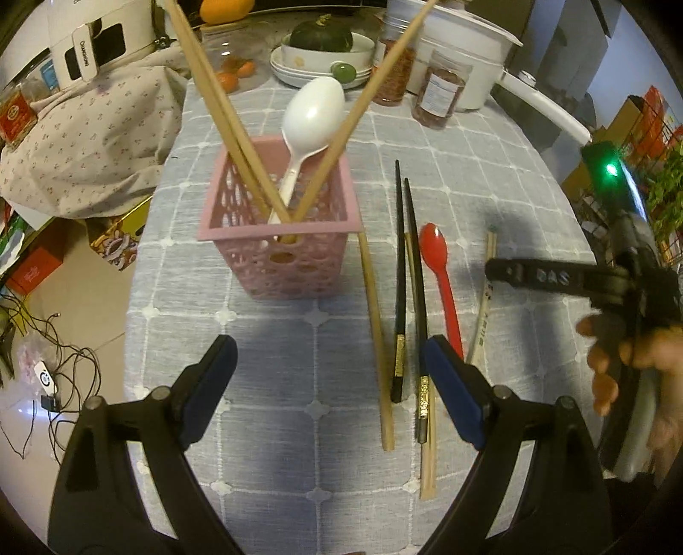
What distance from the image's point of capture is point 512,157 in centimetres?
31.5

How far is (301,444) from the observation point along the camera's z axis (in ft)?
0.510

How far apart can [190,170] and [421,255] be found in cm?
26.4

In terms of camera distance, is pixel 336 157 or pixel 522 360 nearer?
pixel 336 157

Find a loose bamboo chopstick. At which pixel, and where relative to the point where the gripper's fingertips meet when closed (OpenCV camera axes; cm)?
(376, 333), offset (3.5, 1.4, 6.3)

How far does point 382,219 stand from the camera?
24.3 centimetres

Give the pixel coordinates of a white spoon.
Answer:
(314,115)

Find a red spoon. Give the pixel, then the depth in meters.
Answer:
(440,273), 0.217 meters

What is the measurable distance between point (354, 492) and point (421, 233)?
0.228 meters

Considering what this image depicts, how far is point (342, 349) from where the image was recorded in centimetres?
18.9

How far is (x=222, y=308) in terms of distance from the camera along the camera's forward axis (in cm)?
19.6

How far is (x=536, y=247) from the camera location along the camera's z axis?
24.4cm

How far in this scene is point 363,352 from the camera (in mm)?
189

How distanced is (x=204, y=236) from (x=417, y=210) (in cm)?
20.7

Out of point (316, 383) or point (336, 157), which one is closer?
point (336, 157)

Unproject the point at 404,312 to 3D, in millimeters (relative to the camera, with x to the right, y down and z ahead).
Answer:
(58, 34, 200)

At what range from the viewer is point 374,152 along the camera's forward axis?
28.4cm

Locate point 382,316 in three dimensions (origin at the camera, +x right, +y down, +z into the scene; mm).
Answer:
(42, 37, 202)

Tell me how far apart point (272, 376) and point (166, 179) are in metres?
0.247
